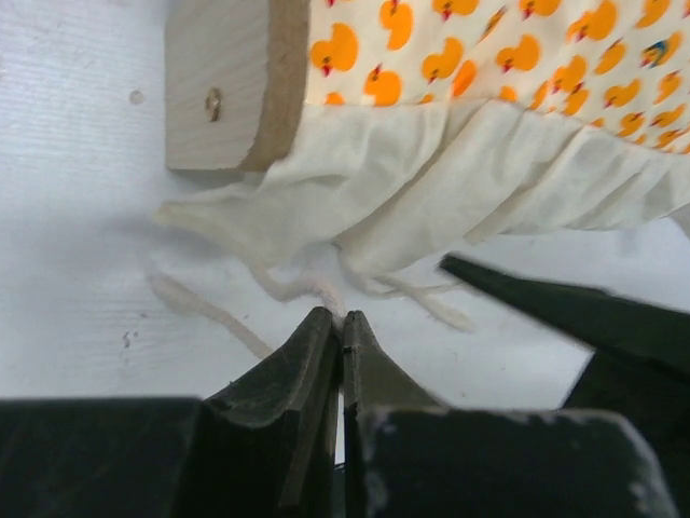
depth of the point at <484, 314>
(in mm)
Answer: 406 mm
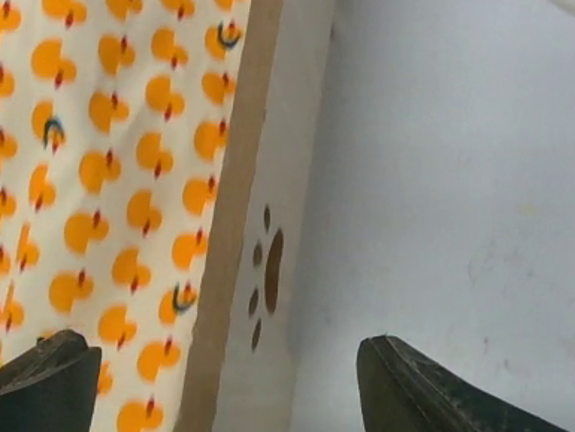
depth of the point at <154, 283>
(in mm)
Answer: 233 mm
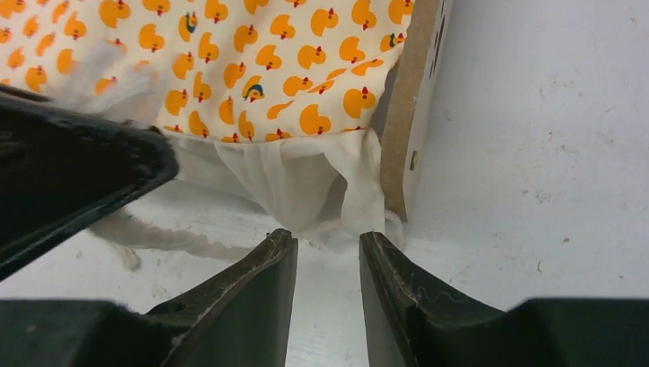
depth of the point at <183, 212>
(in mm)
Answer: 361 mm
